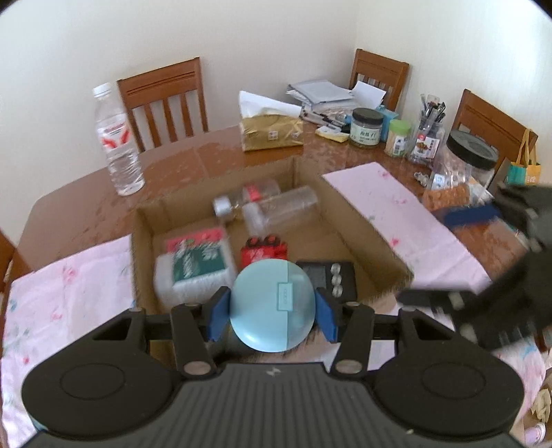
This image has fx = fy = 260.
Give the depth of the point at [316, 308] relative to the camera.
~5.4 in
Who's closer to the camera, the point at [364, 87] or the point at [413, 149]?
the point at [413, 149]
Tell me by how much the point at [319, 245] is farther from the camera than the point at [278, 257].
~1.7 in
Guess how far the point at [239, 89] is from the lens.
~45.3 in
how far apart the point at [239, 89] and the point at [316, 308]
~50.5 in
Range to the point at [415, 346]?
~2.5 in
